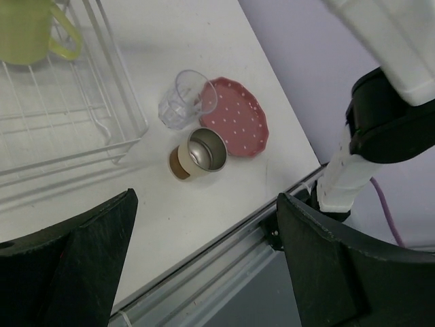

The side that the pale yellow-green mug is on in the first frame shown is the left.
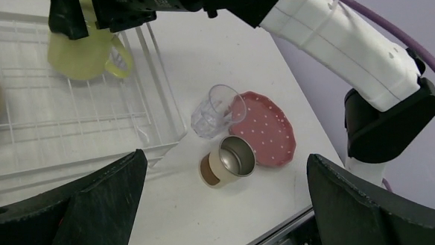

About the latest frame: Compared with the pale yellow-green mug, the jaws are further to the right in the image.
